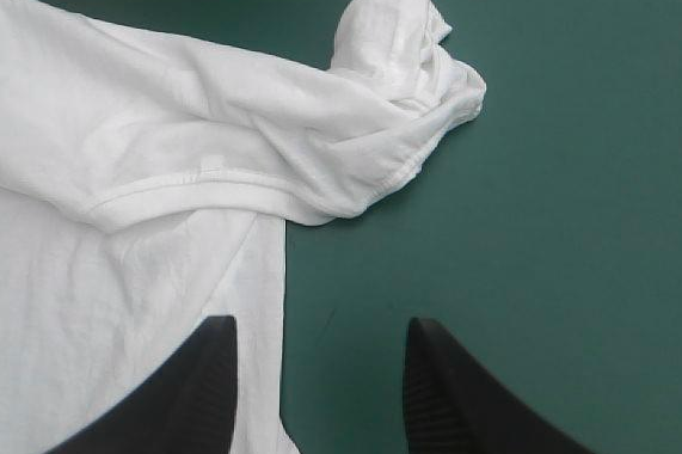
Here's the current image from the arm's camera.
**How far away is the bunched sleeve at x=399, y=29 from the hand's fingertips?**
About 11.7 inches.

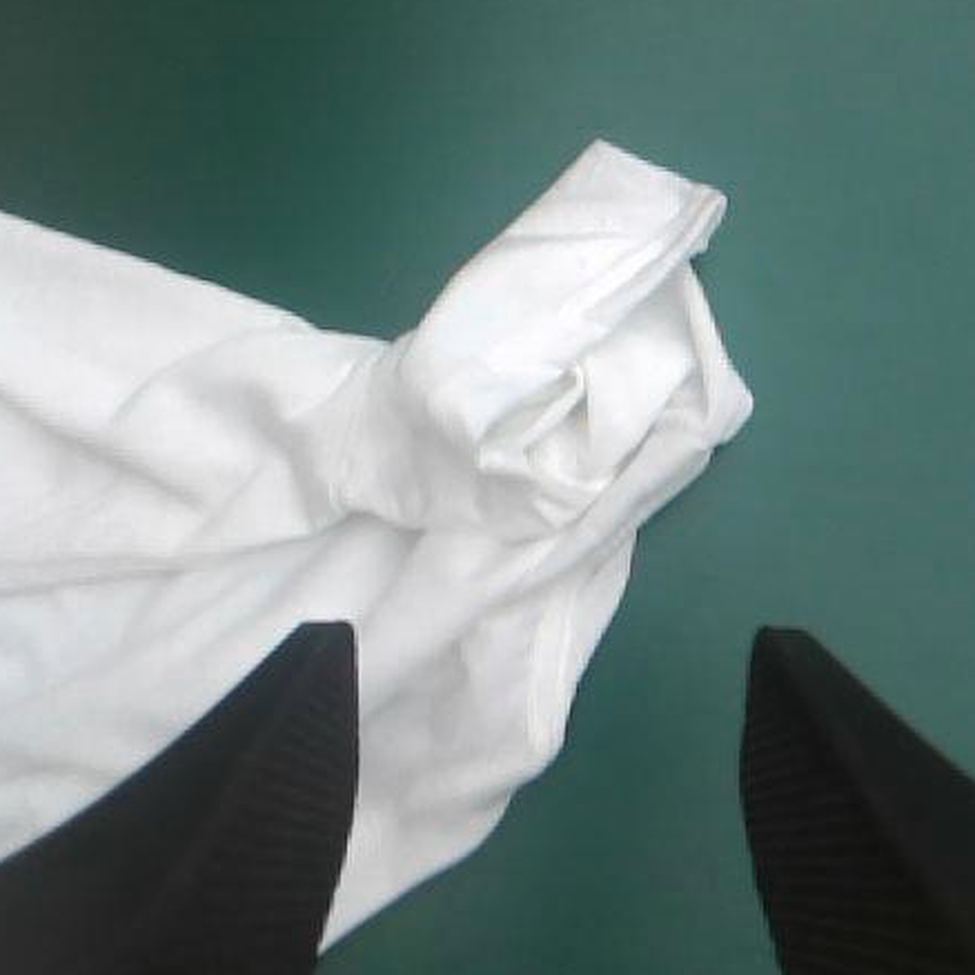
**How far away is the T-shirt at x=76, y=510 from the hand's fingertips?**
About 10.4 inches.

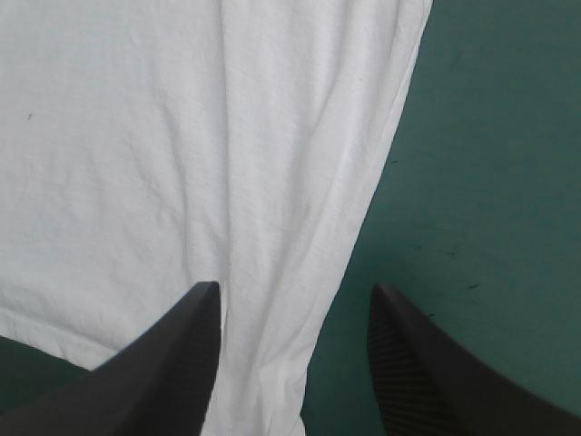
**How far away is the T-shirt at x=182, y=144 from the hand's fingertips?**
About 8.8 inches.

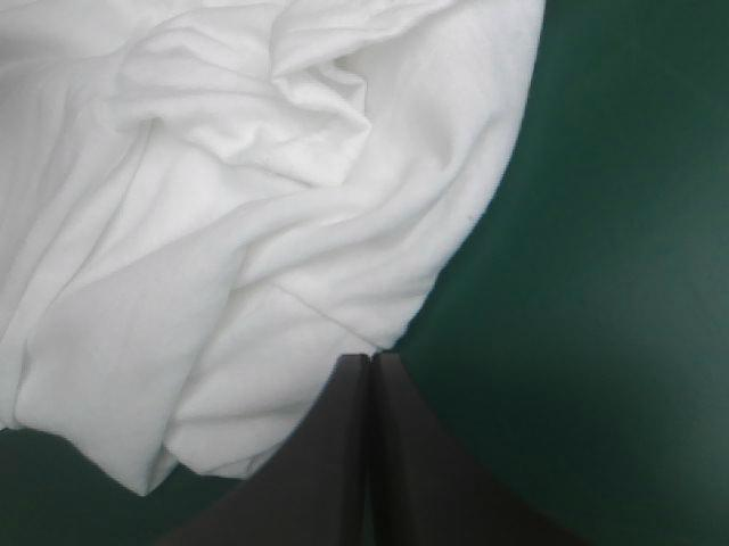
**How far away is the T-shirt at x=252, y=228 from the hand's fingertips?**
About 2.0 inches.

